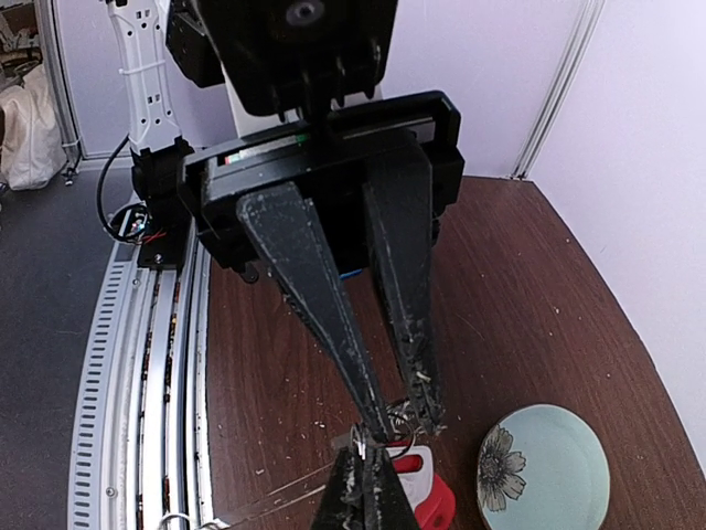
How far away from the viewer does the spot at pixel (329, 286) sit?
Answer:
The camera is 9.9 cm from the spot at pixel (329, 286).
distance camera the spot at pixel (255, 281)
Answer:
The camera is 48.9 cm from the spot at pixel (255, 281).
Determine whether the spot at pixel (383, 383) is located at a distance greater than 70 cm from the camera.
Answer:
no
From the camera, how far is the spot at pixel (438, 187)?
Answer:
Looks like 14.4 cm.
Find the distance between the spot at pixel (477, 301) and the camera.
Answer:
Looks like 53.4 cm.
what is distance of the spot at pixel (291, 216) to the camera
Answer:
I'd say 10.2 cm.
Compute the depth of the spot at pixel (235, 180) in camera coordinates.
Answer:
Looks like 10.6 cm.
